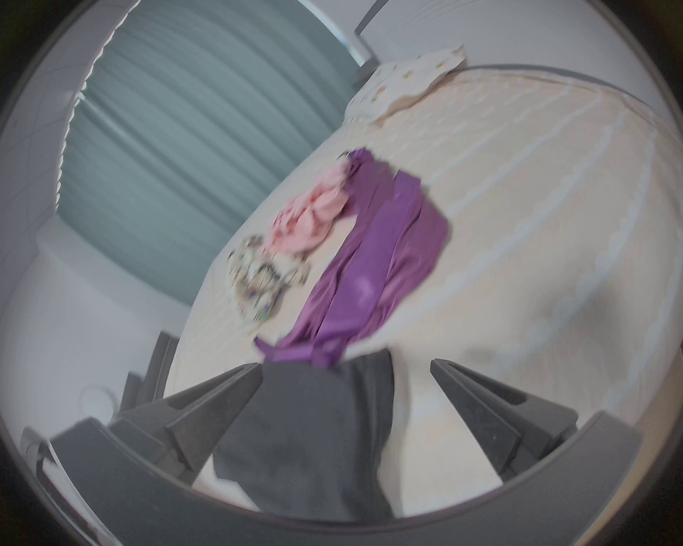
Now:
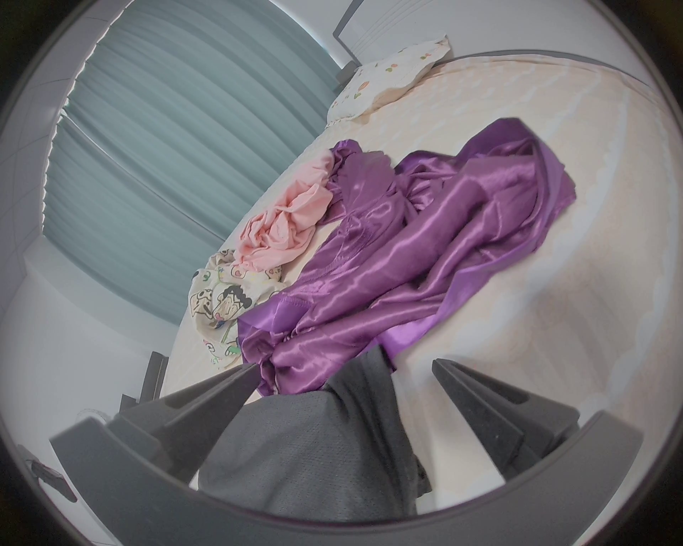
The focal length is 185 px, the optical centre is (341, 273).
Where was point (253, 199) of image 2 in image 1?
[268, 187]
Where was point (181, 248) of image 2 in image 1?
[195, 231]
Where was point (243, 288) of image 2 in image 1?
[273, 267]
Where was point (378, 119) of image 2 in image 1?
[391, 126]
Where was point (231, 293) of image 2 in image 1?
[263, 270]
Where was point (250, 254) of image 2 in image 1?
[280, 240]
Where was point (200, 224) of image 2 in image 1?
[215, 209]
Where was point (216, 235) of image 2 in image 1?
[230, 221]
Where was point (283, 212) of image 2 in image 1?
[308, 208]
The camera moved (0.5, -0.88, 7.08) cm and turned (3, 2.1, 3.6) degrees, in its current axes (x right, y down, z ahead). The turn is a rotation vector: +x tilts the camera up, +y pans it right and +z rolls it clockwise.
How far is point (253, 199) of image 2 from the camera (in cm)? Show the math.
Match in image 1: (268, 187)
Lens distortion: too large to triangulate
Estimated depth ~ 140.1 cm
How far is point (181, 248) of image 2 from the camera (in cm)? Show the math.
Match in image 1: (195, 231)
Lens distortion: too large to triangulate
Estimated depth ~ 142.3 cm
